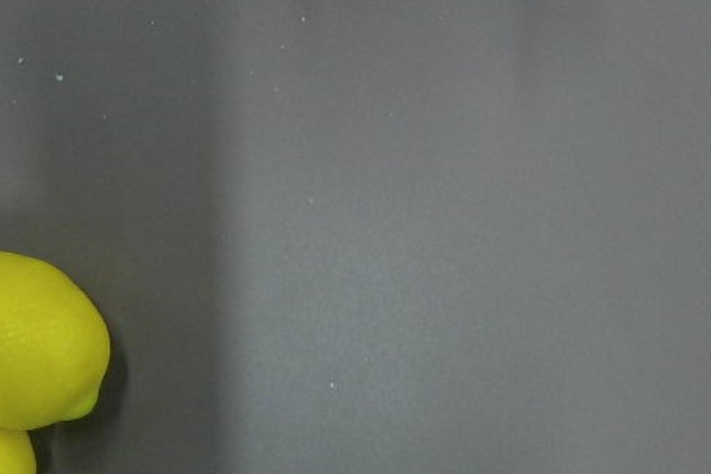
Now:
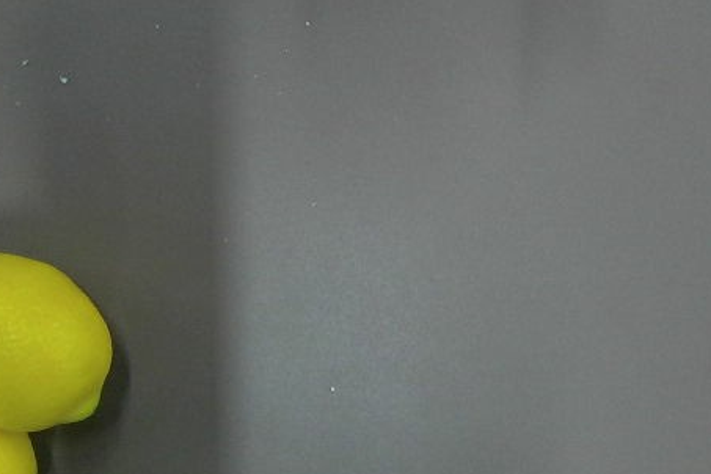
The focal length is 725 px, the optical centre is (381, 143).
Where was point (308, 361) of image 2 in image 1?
[306, 358]
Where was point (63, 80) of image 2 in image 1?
[59, 78]
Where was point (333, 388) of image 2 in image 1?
[332, 384]
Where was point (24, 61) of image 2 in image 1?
[19, 59]
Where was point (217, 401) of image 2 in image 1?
[216, 397]
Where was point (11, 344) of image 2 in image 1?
[9, 342]
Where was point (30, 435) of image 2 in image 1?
[29, 433]
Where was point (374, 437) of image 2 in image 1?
[373, 432]
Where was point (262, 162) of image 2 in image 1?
[259, 158]
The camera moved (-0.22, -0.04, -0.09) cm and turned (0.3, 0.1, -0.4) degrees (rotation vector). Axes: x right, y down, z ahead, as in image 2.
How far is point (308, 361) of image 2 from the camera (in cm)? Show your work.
Same point in image 1: (306, 358)
Lens distortion: small
Corrected for the turn = (306, 358) rotated by (-0.3, -0.1, 0.4) degrees = (303, 362)
Shift in x = 303 − 308 = -5 px, too small to triangulate
Depth by eye ≈ 36.0 cm
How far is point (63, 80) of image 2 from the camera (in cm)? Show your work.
Same point in image 1: (59, 78)
Lens distortion: small
Corrected for the turn = (59, 78) rotated by (-0.3, -0.1, 0.4) degrees = (58, 80)
Shift in x = 58 − 63 = -5 px, too small to triangulate
Depth by eye ≈ 34.3 cm
